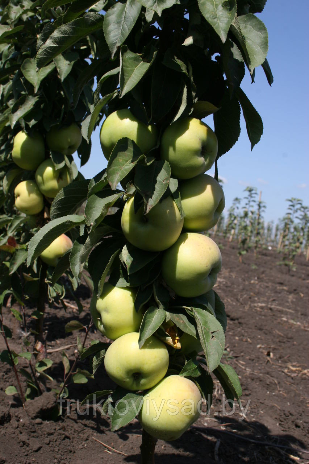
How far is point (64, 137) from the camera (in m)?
2.357
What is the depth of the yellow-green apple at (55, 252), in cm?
231.8
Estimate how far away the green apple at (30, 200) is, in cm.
241.4
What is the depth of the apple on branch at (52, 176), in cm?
234.4
